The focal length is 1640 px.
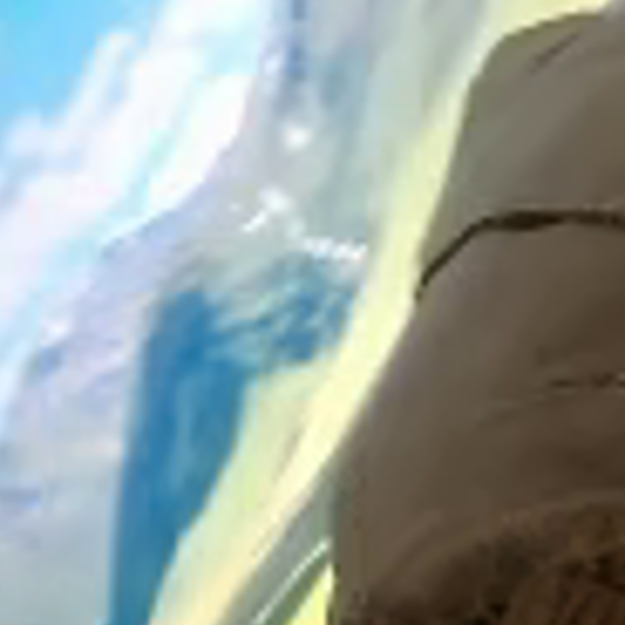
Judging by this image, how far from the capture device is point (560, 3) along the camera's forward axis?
0.589m

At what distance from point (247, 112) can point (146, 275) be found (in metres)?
0.079

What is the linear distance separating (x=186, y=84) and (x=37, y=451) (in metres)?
0.167

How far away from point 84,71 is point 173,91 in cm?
4.9

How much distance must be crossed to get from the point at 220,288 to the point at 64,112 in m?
0.118

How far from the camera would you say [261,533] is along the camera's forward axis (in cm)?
62.9

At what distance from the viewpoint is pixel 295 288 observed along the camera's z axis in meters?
0.634

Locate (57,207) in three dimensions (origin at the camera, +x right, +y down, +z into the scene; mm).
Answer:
(-109, -45, 705)

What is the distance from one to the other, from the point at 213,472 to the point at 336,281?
91 millimetres

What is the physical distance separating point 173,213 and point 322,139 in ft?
0.246

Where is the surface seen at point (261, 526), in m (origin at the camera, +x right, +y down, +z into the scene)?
(-0.020, 0.083, 0.629)

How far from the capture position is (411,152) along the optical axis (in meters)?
0.613

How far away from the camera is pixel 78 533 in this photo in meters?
0.677

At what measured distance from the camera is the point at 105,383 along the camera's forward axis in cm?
67.9

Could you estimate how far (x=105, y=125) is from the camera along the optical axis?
69.5 cm

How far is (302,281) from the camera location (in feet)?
2.075

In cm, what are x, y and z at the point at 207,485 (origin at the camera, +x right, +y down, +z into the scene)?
(-4.2, 6.9, 64.5)

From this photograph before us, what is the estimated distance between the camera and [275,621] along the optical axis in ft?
2.035
